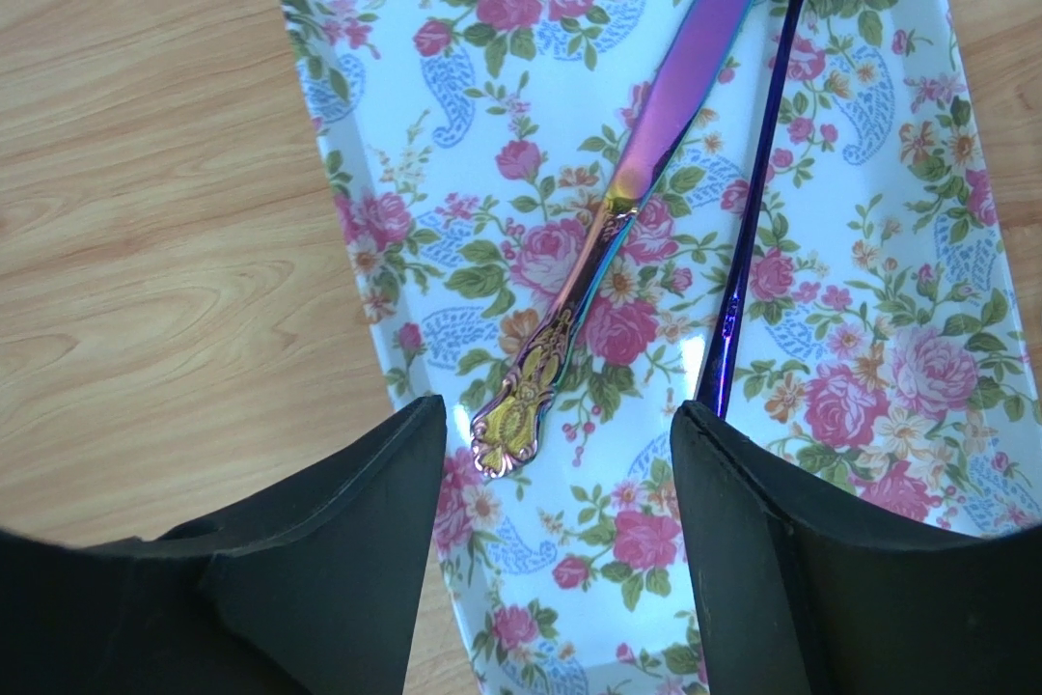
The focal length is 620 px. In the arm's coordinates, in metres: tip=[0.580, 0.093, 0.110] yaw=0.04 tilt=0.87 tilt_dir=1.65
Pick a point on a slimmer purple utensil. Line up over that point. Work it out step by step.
Slimmer purple utensil: pixel (717, 370)
Where the gripper would land: (571, 388)
Error right in the image ≈ 0.053 m
Error up in the image ≈ 0.007 m
Image right, in the arm's axes = (cos(yaw), sin(yaw)) = (cos(0.04), sin(0.04)) = (0.999, 0.040)
Image up, in the arm's axes = (-sin(yaw), cos(yaw)) = (-0.040, 0.999)
Move = error right × image right + error up × image up = 0.053 × (0.999, 0.040) + 0.007 × (-0.040, 0.999) = (0.053, 0.009) m
Goal = tip + move = (0.580, 0.093) + (0.053, 0.009) = (0.633, 0.102) m
Length of the move = √(0.053² + 0.009²) = 0.054 m
Lined up before the move (within 0.02 m)? 0.054 ≥ 0.02, so no
